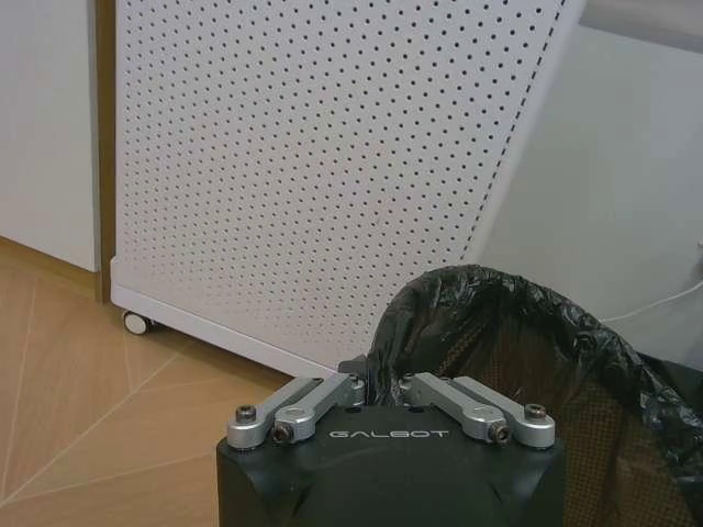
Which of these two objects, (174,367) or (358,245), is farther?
(174,367)

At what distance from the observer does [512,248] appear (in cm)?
105.7

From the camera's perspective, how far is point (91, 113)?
0.657m

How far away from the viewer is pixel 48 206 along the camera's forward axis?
2.463ft

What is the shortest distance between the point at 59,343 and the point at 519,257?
969 millimetres

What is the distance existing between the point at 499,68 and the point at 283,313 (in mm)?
431

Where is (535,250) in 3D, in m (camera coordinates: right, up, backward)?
(0.442, 0.047, -1.042)

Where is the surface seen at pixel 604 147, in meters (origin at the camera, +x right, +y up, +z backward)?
(0.540, 0.262, -0.919)

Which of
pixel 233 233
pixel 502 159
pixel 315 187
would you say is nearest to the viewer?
pixel 502 159

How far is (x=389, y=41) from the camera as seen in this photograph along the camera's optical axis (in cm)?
48.0

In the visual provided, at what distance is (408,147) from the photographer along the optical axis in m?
0.518

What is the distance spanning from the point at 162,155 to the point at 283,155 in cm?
18.8

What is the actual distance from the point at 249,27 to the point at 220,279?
349mm

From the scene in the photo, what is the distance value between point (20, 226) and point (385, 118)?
70.9cm

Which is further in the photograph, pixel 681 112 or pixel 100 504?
pixel 681 112

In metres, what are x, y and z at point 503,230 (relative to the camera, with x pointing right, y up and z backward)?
(0.365, 0.097, -1.043)

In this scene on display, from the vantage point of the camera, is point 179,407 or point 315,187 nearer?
point 315,187

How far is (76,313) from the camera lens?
0.787m

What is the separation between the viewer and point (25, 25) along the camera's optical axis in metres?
0.629

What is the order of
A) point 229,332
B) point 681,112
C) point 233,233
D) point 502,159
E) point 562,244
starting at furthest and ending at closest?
point 562,244, point 681,112, point 229,332, point 233,233, point 502,159

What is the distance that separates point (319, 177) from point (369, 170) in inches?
2.68

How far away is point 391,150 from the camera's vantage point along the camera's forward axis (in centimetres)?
52.6

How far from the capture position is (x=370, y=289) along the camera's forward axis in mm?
603
